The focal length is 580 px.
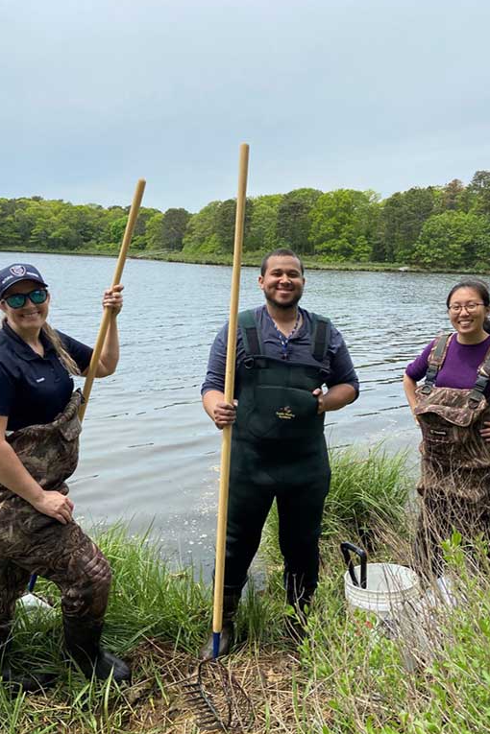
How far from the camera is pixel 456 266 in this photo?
67338 mm

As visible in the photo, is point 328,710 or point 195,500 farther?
point 195,500

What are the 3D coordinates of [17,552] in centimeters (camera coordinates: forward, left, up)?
(275, 108, -88)

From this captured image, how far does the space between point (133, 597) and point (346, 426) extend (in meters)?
7.27

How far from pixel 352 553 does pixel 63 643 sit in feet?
8.32

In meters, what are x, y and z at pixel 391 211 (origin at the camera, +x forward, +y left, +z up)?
(76.41, -19.23, 20.43)

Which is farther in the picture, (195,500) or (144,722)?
(195,500)

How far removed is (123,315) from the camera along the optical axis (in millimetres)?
24340

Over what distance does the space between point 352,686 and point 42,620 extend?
6.17 feet

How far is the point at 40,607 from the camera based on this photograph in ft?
11.3

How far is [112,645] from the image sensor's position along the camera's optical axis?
3.42m

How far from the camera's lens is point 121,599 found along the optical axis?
3.67 metres

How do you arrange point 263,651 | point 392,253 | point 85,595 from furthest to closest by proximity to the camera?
point 392,253 > point 263,651 > point 85,595

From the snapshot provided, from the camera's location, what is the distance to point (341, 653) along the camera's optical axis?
2.62 meters

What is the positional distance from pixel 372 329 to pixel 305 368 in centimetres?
2016

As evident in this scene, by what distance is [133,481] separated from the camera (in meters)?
7.94

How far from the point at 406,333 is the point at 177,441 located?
1485 centimetres

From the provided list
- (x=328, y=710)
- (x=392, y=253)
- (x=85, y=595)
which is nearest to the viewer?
(x=328, y=710)

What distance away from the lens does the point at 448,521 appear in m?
3.80

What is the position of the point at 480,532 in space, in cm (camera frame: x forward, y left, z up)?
(355, -145, -102)

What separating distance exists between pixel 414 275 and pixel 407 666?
60.2 meters

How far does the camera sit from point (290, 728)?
259 cm

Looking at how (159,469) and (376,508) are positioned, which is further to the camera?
(159,469)
